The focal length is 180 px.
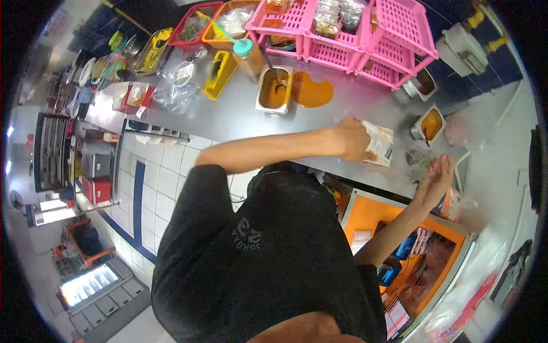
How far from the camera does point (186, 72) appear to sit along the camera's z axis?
0.592m

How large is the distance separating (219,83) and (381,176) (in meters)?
0.707

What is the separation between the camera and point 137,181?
5.620 feet

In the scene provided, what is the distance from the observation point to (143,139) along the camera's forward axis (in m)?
1.109

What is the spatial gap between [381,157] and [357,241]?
14.09 inches

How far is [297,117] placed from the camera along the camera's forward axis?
63.3 centimetres

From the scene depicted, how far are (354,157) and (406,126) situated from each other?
49.1cm

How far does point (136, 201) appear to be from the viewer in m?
1.737

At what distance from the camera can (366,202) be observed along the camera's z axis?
595mm

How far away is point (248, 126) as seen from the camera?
2.200 ft

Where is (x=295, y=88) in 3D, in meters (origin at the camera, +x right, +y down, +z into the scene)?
(0.079, -0.312, 0.614)

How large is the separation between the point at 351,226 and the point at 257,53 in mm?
700

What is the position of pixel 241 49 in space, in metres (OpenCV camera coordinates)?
(-0.096, -0.347, 0.415)

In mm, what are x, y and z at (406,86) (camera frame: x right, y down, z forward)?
(549, -347, 516)

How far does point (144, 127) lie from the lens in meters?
1.077

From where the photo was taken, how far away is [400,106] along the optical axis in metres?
0.575
